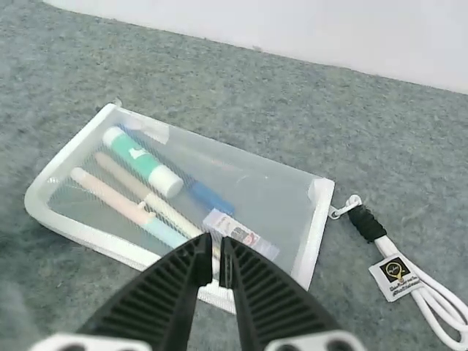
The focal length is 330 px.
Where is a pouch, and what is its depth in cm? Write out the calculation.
Pixel: (252, 189)
Opposite edges: (51, 160), (317, 260)
Size in pixels = √((317 - 51)² + (260 - 160)²) = 284 px
Real size ≈ 23.3 cm
Depth = focal length · real size / size in pixels = 330 · 23.3 / 284 = 27.1 cm
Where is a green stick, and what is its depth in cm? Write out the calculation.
Pixel: (142, 160)
Opposite edges: (135, 171), (150, 152)
Size in pixels = √((150 - 135)² + (171 - 152)²) = 24 px
Real size ≈ 2.1 cm
Depth = focal length · real size / size in pixels = 330 · 2.1 / 24 = 28.9 cm
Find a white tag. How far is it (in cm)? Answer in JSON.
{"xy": [395, 272], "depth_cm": 25.4}
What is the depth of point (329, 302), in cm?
24.0
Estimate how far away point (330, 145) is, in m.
0.33
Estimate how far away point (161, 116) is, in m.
0.33
